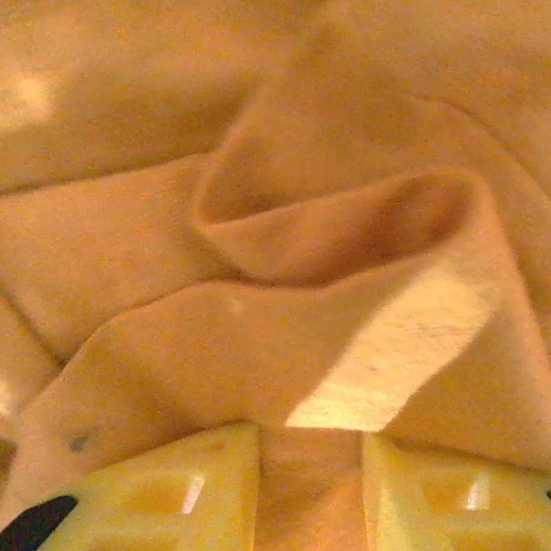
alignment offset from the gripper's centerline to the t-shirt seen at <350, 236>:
right by 0.6 centimeters and up by 4.4 centimeters
